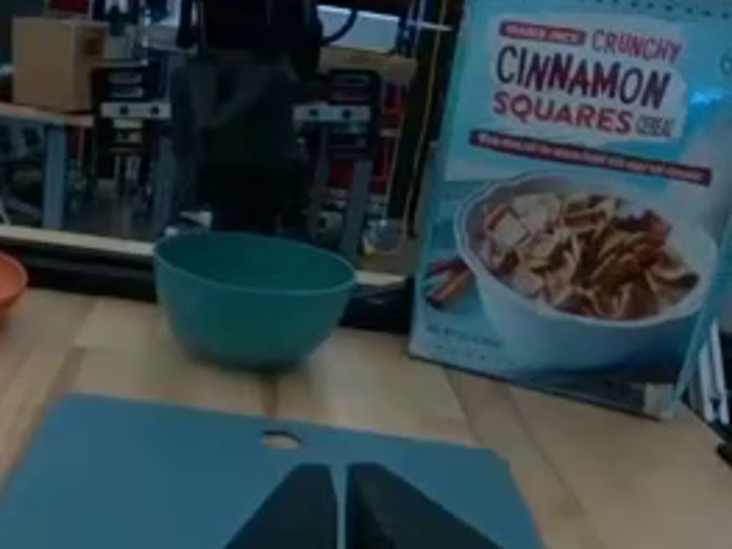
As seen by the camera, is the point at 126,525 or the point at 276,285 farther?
the point at 276,285

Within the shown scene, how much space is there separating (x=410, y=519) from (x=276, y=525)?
0.043 feet

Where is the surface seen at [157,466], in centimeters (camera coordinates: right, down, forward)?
(-11.4, 10.5, 47.6)

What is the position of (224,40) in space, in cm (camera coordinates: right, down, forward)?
(-9.2, -14.8, 58.2)

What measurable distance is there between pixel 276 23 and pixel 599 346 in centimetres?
33.0

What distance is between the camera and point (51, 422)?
19.82 inches

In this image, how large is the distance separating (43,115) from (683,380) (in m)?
2.391

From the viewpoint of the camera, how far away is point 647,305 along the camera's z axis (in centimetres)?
67.5

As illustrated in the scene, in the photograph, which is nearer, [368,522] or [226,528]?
[368,522]

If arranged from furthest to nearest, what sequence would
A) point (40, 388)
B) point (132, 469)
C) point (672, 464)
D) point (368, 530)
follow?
1. point (672, 464)
2. point (40, 388)
3. point (132, 469)
4. point (368, 530)

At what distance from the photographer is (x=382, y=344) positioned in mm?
748

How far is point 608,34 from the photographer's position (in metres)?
0.637

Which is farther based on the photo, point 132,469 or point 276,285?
point 276,285

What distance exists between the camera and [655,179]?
65.3 cm

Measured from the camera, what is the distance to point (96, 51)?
2768 mm

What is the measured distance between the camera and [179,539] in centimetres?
41.5

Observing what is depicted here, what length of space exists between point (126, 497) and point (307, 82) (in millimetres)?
307

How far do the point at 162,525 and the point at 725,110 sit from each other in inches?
17.91

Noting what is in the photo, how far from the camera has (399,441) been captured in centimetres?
56.5

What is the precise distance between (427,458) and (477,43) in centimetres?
29.7

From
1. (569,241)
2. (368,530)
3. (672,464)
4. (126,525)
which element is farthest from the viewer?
(569,241)

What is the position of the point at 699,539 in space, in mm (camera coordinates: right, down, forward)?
(189, 152, 523)

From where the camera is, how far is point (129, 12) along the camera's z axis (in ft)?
9.048
